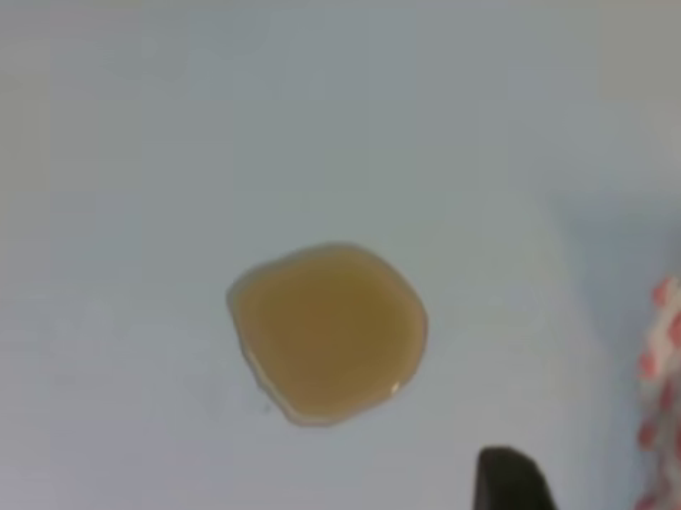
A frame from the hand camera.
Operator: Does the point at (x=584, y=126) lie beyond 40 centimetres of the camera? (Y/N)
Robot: N
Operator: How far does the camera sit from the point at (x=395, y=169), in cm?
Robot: 27.4
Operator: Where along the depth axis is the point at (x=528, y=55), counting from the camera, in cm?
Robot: 27.6
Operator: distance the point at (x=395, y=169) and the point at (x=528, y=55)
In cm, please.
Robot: 5.4
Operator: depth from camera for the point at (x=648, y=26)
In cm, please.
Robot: 27.3
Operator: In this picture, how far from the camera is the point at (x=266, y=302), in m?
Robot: 0.269
